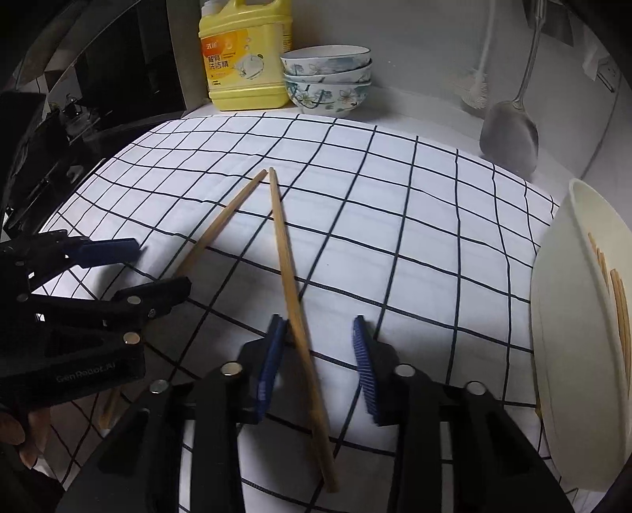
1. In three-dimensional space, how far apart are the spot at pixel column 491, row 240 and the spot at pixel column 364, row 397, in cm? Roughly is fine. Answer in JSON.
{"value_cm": 16}
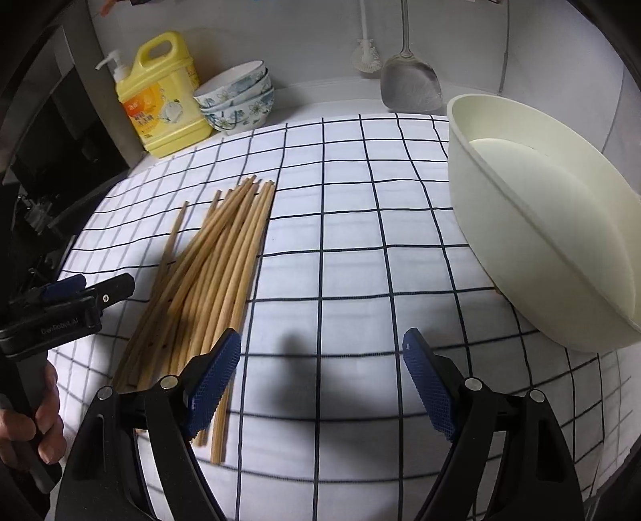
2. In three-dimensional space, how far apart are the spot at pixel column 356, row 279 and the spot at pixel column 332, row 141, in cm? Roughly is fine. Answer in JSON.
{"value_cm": 19}
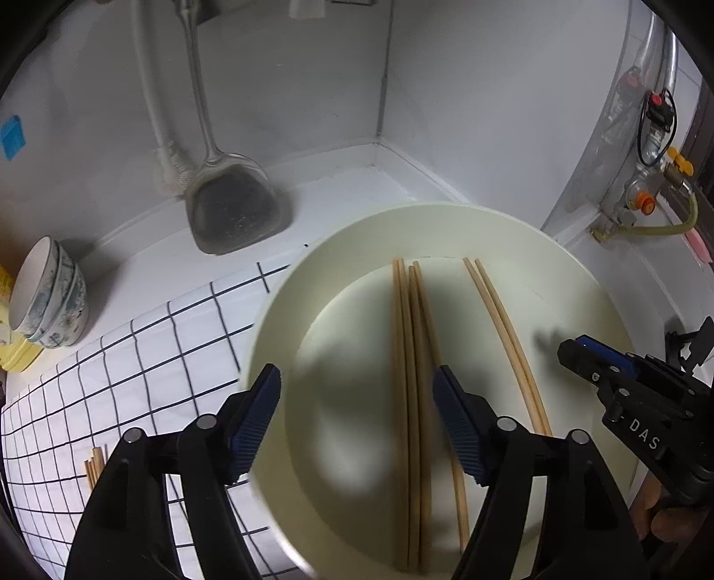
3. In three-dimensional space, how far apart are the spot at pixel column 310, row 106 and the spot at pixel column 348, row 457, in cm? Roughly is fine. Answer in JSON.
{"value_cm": 36}
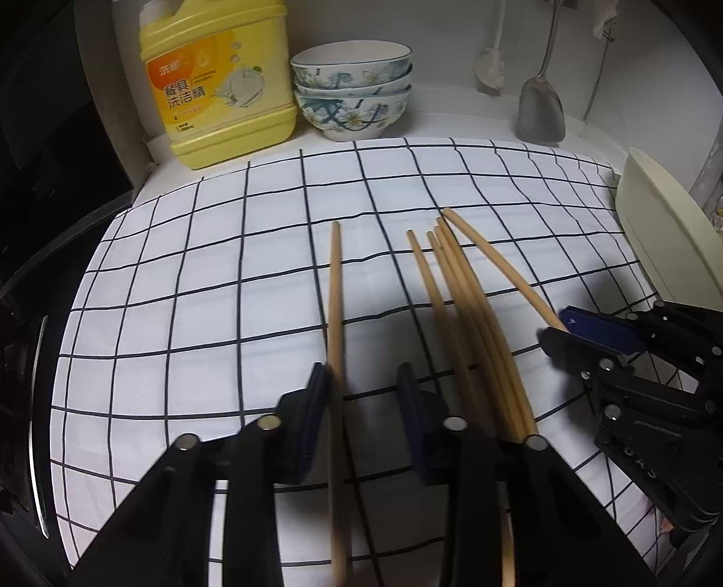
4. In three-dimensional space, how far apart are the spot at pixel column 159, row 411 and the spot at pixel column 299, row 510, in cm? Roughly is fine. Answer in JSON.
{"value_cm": 9}
